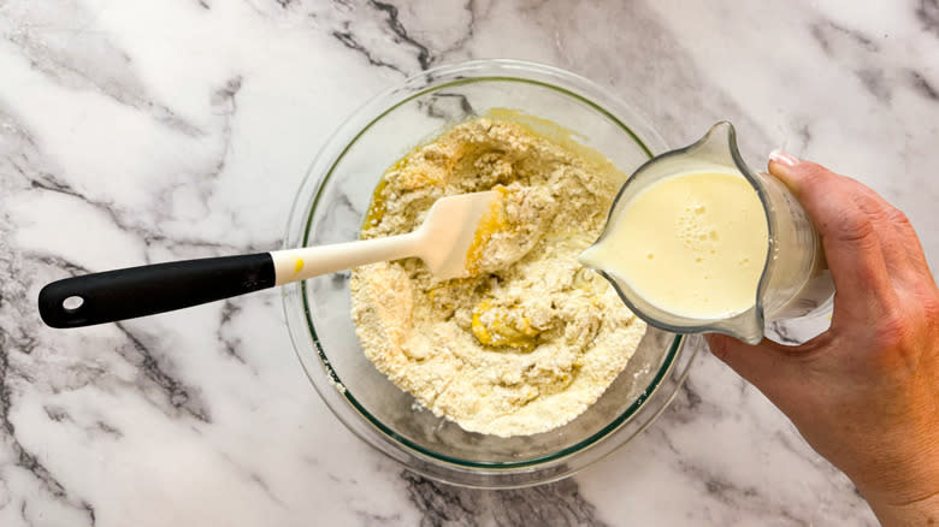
How far away does the glass mixing bowl sit from the point where this was shot in inches? No need to be exact. Just the number.

23

The glass measuring cup: more than 40 inches from the lens or not?

no

Give me the range from the camera to the cream colored batter liquid at pixel (689,244). In inches, please. No need to be exact. Just the number.

19

Distance of the bowl rim from the lens in inches? No need to be exact. Just the number.

23

Any idea how far the glass mixing bowl at pixel (344,215) is from the glass measuring cup at pixel (784,249) in inches? No need to be exact. Just the number.

10

